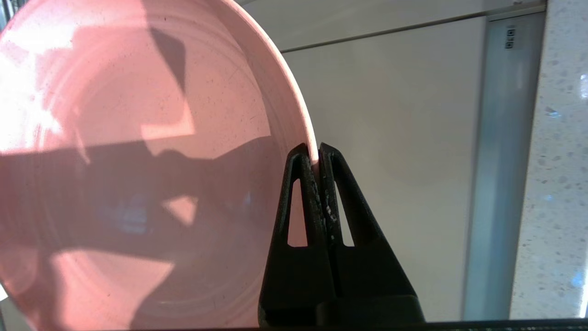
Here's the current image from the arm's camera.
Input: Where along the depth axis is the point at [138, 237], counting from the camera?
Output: Looks like 0.214 m.
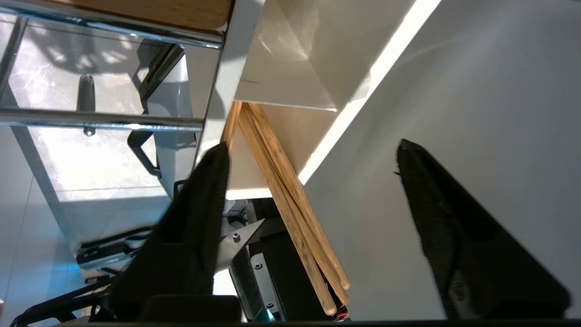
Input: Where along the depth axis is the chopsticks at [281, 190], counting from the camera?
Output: Looks like 0.209 m.
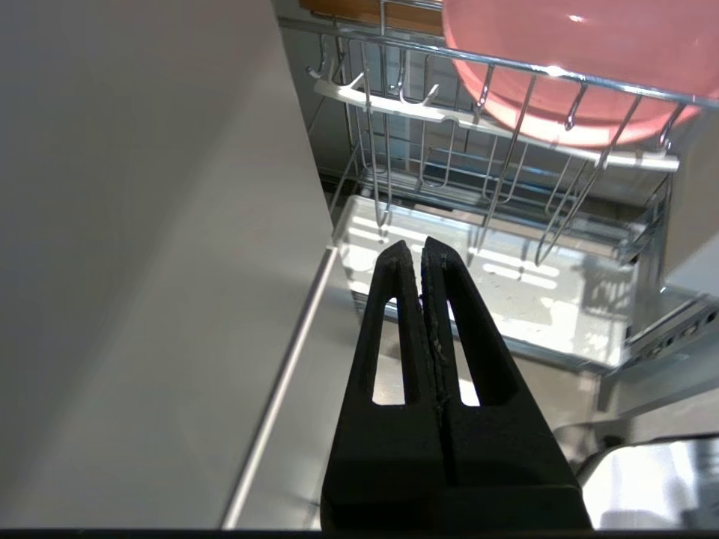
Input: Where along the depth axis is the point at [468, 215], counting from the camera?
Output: Looks like 0.635 m.
